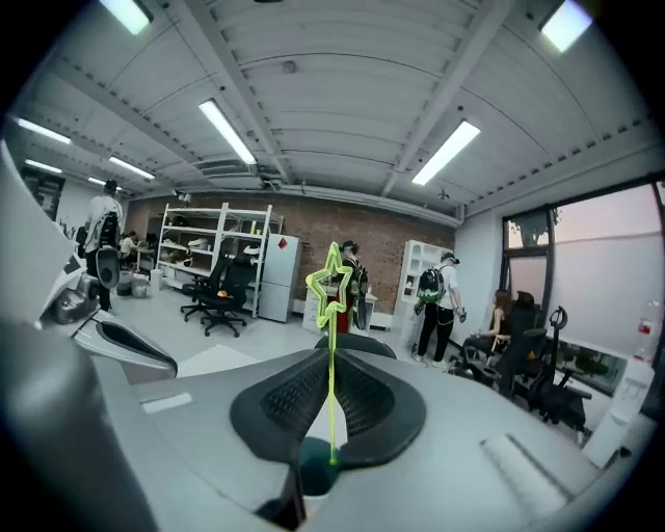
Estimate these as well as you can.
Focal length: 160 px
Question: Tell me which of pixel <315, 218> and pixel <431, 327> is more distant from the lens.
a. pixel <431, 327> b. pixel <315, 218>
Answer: b

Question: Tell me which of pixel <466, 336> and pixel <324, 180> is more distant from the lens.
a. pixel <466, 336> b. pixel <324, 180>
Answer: b

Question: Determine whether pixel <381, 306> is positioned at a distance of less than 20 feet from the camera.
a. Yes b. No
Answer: a

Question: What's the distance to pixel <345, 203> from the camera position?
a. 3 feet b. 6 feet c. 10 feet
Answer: c

